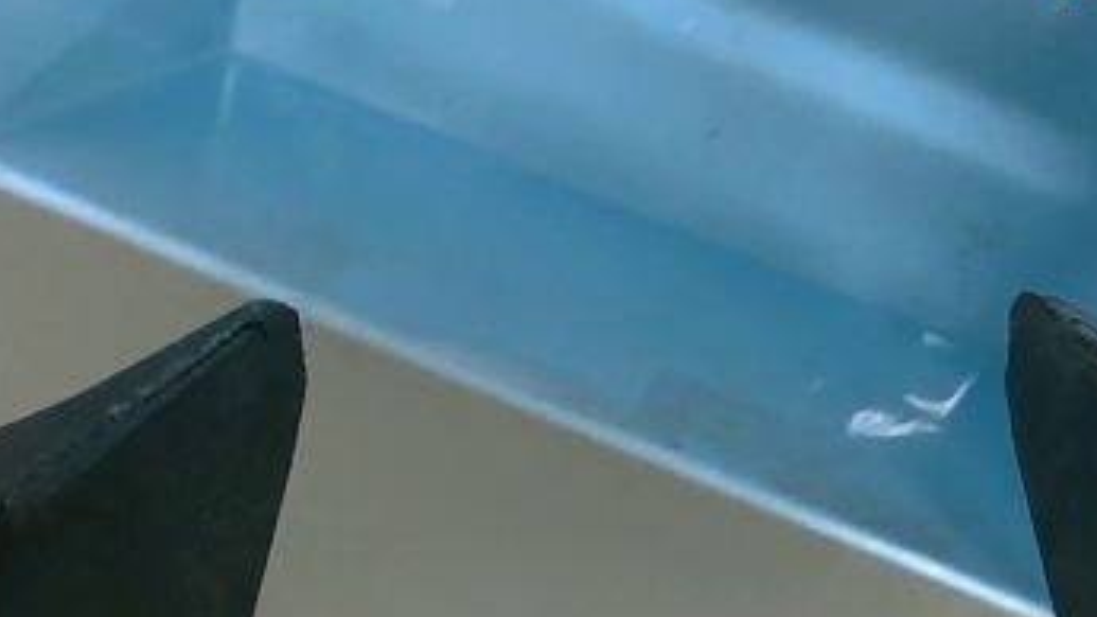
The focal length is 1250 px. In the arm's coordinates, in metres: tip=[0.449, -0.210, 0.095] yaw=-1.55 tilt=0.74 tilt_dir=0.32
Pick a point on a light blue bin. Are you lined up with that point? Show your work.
Light blue bin: at (675, 135)
Going straight down, the gripper lands at: (754, 214)
Error right in the picture ≈ -0.014 m
Error up in the picture ≈ 0.013 m
Picture right, in the arm's axes = (cos(yaw), sin(yaw)) = (cos(-1.55), sin(-1.55)) = (0.021, -1.000)
Picture up, in the arm's axes = (-sin(yaw), cos(yaw)) = (1.000, 0.021)
Move = error right × picture right + error up × picture up = -0.014 × (0.021, -1.000) + 0.013 × (1.000, 0.021) = (0.013, 0.014) m
Target = tip + move = (0.449, -0.210) + (0.013, 0.014) = (0.462, -0.196) m
Distance to move = √(0.013² + 0.014²) = 0.019 m
Lined up (within 0.02 m)? 0.019 < 0.02, so yes
